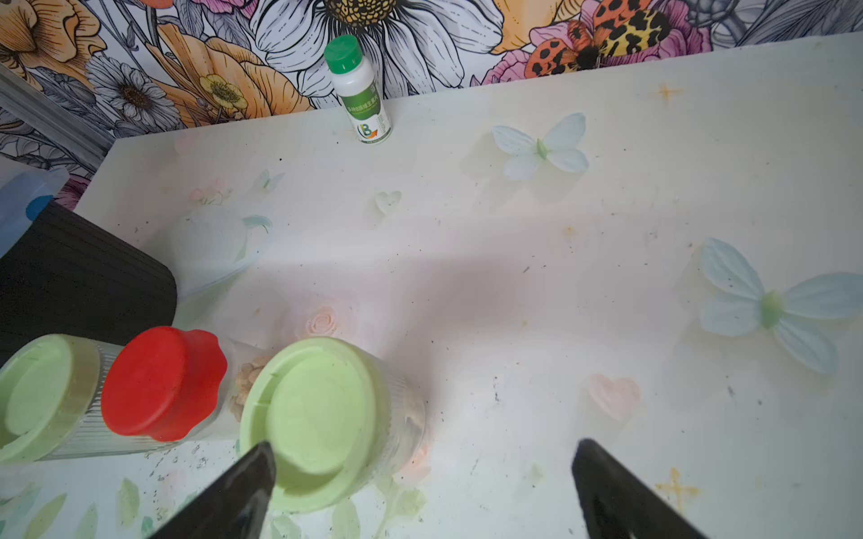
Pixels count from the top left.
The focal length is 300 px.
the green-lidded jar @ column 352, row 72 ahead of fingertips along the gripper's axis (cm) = 33.1
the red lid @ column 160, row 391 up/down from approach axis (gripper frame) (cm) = 5.4 down
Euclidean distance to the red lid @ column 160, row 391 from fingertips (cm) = 19.1
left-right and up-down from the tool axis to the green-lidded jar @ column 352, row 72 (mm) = 82 to the left, 132 up
